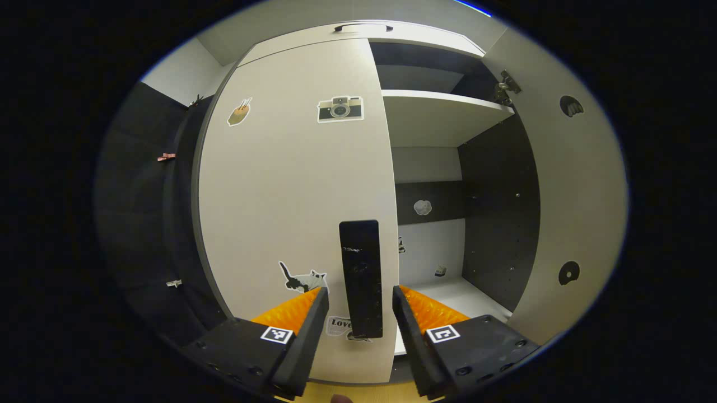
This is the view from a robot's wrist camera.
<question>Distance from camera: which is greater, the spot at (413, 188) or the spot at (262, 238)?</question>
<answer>spot at (413, 188)</answer>
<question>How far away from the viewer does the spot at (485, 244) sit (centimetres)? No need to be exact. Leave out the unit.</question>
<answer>35</answer>
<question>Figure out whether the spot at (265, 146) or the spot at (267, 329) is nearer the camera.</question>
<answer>spot at (267, 329)</answer>
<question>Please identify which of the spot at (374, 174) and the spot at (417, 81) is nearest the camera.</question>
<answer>spot at (374, 174)</answer>
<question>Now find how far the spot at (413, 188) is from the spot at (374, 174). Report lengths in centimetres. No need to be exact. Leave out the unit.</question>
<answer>30</answer>
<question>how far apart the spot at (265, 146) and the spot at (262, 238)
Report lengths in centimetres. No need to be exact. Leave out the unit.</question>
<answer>12</answer>
